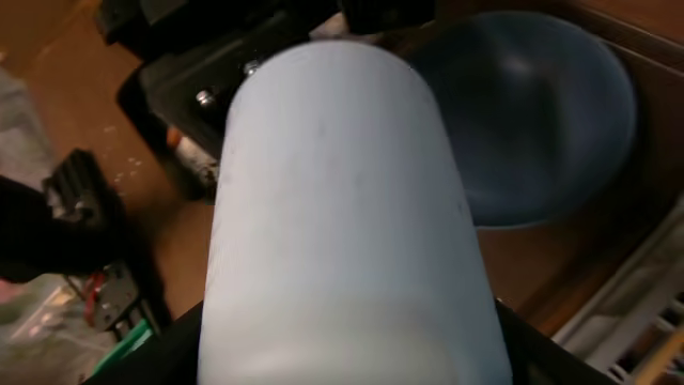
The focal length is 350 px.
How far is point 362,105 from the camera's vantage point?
0.287 ft

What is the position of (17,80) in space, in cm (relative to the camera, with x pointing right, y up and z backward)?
(-67.0, 23.0, -71.8)

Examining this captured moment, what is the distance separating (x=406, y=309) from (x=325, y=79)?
2.44 inches

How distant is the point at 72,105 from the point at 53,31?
0.752 feet

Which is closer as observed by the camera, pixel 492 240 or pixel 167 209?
pixel 492 240

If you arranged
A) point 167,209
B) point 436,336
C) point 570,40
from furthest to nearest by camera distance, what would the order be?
point 167,209, point 570,40, point 436,336

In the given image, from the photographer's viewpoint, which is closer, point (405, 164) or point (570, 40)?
point (405, 164)

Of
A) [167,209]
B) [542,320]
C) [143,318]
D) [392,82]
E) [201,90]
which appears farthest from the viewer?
[167,209]

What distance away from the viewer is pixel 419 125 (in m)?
0.091

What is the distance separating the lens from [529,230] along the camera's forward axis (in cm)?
29.0

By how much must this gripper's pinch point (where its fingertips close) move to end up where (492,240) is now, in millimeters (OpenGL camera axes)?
(132, -8, -203)

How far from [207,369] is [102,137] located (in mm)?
614

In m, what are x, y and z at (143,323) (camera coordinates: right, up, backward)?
(-0.215, -0.146, -0.380)

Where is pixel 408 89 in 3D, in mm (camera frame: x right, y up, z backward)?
(20, 29, -99)

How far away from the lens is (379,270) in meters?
0.064

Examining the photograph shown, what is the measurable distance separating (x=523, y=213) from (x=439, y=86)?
14.9 cm

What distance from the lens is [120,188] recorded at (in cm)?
49.6

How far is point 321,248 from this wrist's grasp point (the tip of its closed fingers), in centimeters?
3.8

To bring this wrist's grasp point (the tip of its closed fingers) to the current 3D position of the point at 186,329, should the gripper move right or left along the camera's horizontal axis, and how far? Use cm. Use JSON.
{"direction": "left", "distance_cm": 3.4}

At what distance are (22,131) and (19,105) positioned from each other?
0.079 metres

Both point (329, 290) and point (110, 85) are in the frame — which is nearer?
point (329, 290)

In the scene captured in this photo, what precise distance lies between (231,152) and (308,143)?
2.5 cm

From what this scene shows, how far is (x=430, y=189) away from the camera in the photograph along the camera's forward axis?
0.078 m

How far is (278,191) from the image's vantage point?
7.5 cm

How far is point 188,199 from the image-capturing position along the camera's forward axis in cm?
41.3

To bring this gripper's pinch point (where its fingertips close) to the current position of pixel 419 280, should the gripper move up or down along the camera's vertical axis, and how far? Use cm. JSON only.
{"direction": "up", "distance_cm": 1.8}

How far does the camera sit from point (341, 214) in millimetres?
69
